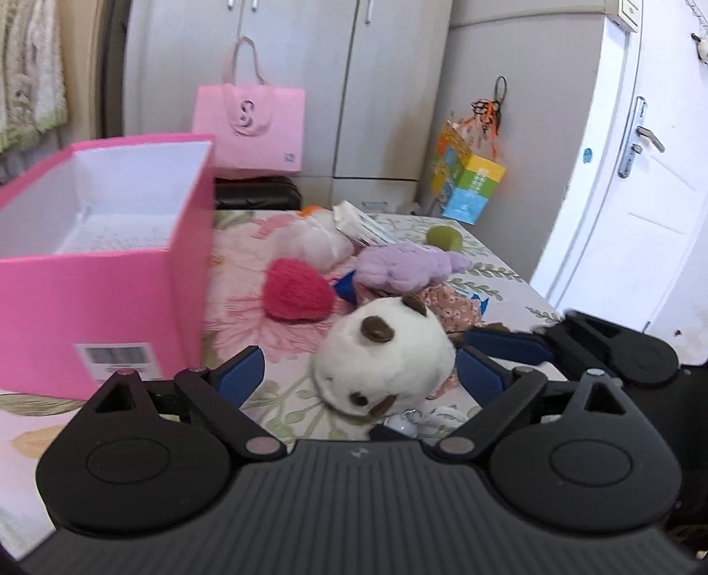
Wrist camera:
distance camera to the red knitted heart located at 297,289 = 9.9 inches
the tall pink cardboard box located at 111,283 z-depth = 4.7 inches
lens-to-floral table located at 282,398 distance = 7.8 inches
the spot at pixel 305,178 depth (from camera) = 42.1 inches
